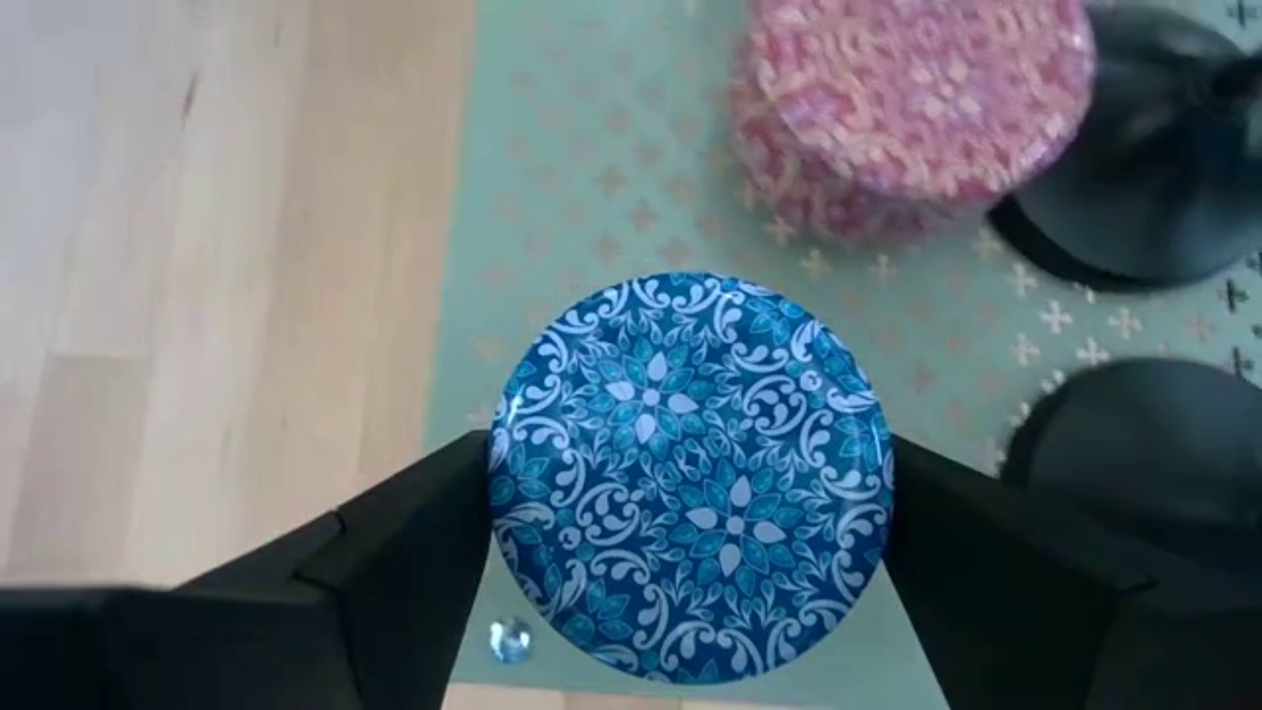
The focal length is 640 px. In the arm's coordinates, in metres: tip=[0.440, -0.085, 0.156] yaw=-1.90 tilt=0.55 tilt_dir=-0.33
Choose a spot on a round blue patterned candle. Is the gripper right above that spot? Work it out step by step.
Round blue patterned candle: at (695, 456)
Spot straight below the gripper: (689, 459)
Error right in the image ~ -0.001 m
Error up in the image ~ 0.000 m
Image right, in the arm's axes = (cos(yaw), sin(yaw)) = (cos(-1.90), sin(-1.90)) = (-0.323, -0.946)
Image up, in the arm's axes = (-sin(yaw), cos(yaw)) = (0.946, -0.323)
Move = error right * image right + error up * image up = -0.001 * (-0.323, -0.946) + 0.000 * (0.946, -0.323) = (0.000, 0.001) m
New position = tip + move = (0.440, -0.085) + (0.000, 0.001) = (0.440, -0.084) m
Distance to move = sqrt(0.000**2 + 0.001**2) = 0.001 m
Lined up (within 0.02 m)? 0.001 < 0.02, so yes
